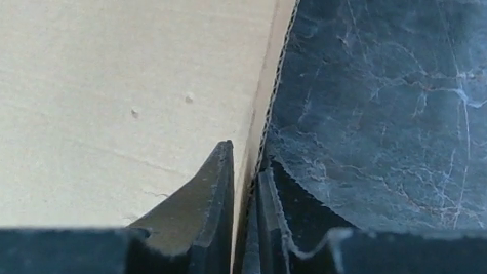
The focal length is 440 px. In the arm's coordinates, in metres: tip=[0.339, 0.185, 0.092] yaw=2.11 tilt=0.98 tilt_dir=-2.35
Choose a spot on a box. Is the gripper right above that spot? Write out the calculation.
Box: at (56, 6)
Where the gripper would land: (302, 139)
Error right in the image ≈ -0.103 m
Error up in the image ≈ 0.063 m
Image right, in the arm's axes = (cos(yaw), sin(yaw)) = (cos(2.11), sin(2.11)) = (-0.513, 0.858)
Image up, in the arm's axes = (-sin(yaw), cos(yaw)) = (-0.858, -0.513)
Move = error right * image right + error up * image up = -0.103 * (-0.513, 0.858) + 0.063 * (-0.858, -0.513) = (-0.001, -0.121) m
Target = tip + move = (0.339, 0.185) + (-0.001, -0.121) = (0.338, 0.064) m
Distance to move = sqrt((-0.001)^2 + (-0.121)^2) = 0.121 m
Lined up (within 0.02 m)? 0.121 >= 0.02, so no
